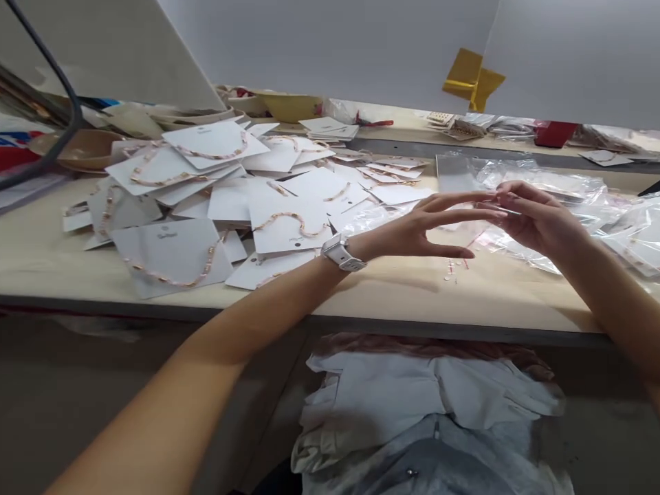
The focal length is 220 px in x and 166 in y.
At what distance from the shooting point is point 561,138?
1.338ft

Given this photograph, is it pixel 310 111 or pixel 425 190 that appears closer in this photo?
pixel 425 190

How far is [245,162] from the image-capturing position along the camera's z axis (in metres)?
0.405

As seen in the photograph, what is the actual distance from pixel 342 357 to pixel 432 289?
0.782 feet

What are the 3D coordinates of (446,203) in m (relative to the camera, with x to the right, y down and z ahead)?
(0.104, -0.055, 0.181)

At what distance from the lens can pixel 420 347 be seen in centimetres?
35.7

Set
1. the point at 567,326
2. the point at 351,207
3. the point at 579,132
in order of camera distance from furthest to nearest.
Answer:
the point at 579,132
the point at 351,207
the point at 567,326

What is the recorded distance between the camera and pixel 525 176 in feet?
1.035

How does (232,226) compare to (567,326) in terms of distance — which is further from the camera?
(232,226)

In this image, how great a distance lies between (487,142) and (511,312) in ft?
2.097

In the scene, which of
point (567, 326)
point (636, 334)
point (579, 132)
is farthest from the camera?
point (579, 132)

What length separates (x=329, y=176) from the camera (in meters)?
0.385

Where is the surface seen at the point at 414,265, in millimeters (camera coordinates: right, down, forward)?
(110, 33, 278)

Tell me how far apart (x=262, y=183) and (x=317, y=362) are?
1.260 ft

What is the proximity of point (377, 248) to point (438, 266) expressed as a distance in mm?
110

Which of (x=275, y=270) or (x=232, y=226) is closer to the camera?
(x=275, y=270)

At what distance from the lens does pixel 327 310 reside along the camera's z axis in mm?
268

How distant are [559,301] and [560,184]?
294 millimetres

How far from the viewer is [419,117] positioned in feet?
2.260

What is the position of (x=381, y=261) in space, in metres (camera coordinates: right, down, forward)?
(0.069, 0.027, 0.300)

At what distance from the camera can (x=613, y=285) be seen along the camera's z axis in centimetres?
12.4

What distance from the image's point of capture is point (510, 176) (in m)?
0.331

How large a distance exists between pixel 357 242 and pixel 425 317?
13.5 cm
